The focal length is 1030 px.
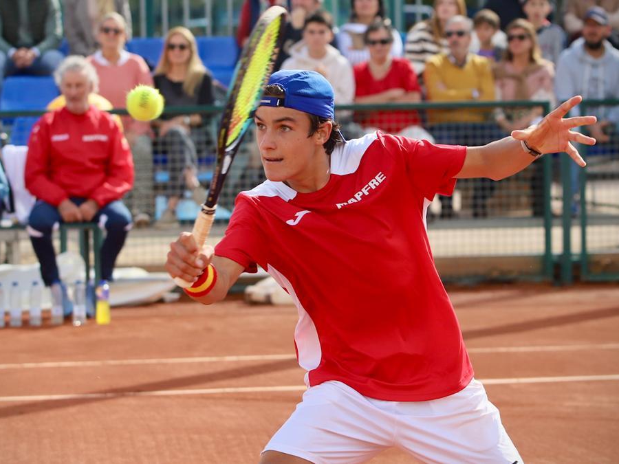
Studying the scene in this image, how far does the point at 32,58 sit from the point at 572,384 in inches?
313

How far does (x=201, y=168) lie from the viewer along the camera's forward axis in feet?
34.0

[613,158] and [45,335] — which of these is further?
[613,158]

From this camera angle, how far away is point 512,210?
10.8m

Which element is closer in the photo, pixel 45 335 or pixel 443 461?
pixel 443 461

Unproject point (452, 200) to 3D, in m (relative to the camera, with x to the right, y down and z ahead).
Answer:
(1.47, -0.33, 10.64)

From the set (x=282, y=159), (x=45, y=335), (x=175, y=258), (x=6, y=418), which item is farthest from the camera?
(x=45, y=335)

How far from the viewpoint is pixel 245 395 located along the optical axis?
6.52m

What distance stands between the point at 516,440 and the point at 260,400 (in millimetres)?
1679

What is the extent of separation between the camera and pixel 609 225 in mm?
10874

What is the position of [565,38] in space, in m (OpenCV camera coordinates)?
(3.25, -2.47, 13.21)

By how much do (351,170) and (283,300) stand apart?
6.47 meters

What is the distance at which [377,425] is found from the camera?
11.5 feet

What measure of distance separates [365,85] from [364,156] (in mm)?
7347

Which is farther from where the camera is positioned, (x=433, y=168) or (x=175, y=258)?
(x=433, y=168)

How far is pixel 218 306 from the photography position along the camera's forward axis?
10.2 m

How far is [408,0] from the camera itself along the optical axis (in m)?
16.1

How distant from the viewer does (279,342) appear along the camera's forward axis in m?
8.30

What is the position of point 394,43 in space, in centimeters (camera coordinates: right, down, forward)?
(99, -219, 1200)

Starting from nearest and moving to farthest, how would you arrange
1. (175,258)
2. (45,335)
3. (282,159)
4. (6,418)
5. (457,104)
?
1. (175,258)
2. (282,159)
3. (6,418)
4. (45,335)
5. (457,104)

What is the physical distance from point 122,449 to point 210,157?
539 cm

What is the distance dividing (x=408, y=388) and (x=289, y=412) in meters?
2.65

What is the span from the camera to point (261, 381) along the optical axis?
690 centimetres
